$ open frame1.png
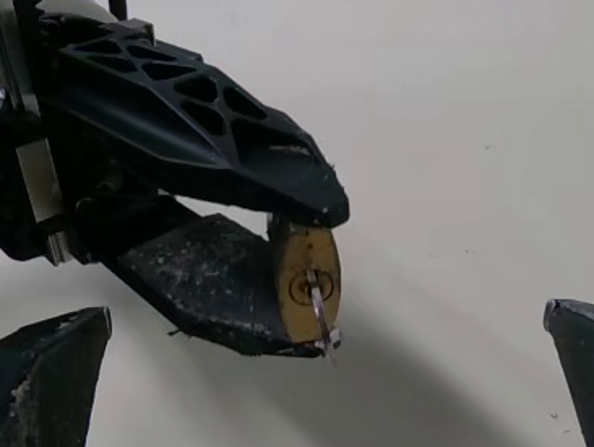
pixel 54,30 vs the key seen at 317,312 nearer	key seen at 317,312
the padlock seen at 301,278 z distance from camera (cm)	12
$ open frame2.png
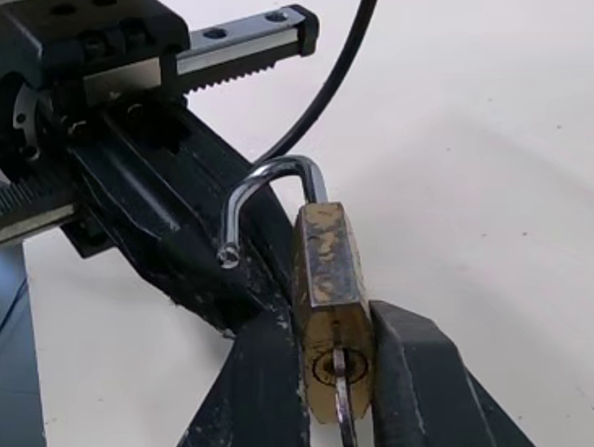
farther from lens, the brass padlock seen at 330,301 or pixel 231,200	pixel 231,200
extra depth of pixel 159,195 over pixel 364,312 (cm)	4
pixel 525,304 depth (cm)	21
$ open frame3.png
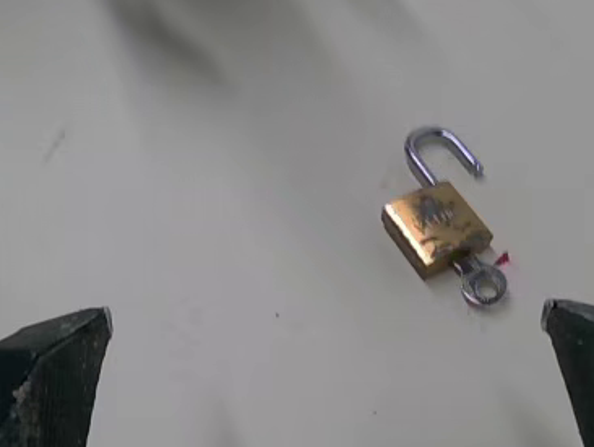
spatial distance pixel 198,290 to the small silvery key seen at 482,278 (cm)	8
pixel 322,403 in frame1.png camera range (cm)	21
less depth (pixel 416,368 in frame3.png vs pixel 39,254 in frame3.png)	pixel 416,368 in frame3.png
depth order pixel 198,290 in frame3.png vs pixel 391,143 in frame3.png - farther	pixel 391,143 in frame3.png
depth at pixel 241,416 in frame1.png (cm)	21
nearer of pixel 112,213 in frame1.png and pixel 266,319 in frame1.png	pixel 266,319 in frame1.png
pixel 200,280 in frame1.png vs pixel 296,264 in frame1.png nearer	pixel 296,264 in frame1.png
